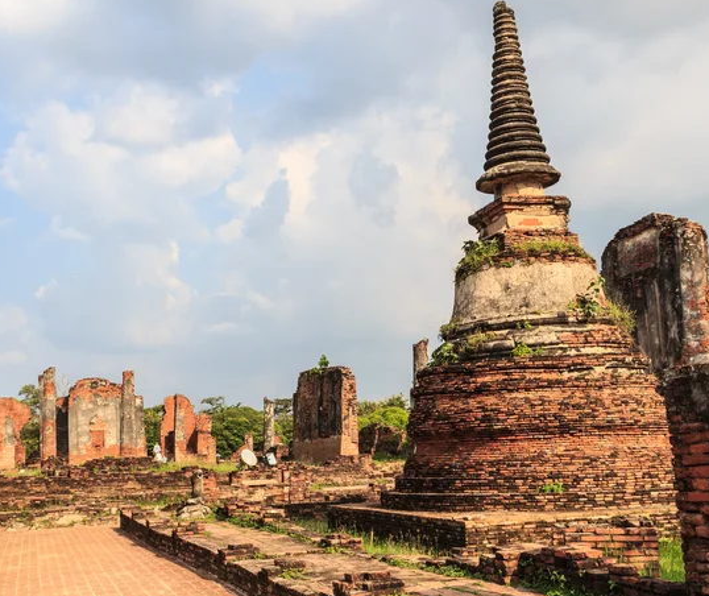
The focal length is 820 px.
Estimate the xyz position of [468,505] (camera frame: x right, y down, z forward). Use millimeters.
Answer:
(1509, 2745, 10791)

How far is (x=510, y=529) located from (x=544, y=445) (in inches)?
70.3

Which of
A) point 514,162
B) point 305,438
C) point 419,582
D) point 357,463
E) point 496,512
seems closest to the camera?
point 419,582

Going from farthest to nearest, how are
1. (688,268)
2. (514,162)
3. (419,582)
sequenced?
(688,268) → (514,162) → (419,582)

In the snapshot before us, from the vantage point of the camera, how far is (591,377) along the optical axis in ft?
37.0

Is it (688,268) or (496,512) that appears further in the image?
(688,268)

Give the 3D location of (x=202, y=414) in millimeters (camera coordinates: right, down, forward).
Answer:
(-7870, 6035, 42472)

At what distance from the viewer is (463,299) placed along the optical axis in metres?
13.2

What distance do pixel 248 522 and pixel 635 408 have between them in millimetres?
6277

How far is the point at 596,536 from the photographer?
25.8ft

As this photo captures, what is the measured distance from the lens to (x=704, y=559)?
5.10 meters

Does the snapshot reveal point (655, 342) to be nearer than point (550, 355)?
No

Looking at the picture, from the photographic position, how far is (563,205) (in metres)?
13.4

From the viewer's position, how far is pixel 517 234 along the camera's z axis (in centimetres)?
1295

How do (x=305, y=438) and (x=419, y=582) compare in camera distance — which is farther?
(x=305, y=438)

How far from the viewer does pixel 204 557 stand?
9990mm

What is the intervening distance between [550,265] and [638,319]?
32.9 ft

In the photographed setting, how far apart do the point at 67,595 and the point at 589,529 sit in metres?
5.60

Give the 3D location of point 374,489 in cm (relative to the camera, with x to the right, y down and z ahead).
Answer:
(50, 466, 1989)

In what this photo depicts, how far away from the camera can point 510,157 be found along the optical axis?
14.0m

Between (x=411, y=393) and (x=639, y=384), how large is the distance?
136 inches

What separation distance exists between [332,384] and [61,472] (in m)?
12.1

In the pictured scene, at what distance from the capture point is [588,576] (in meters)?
6.43
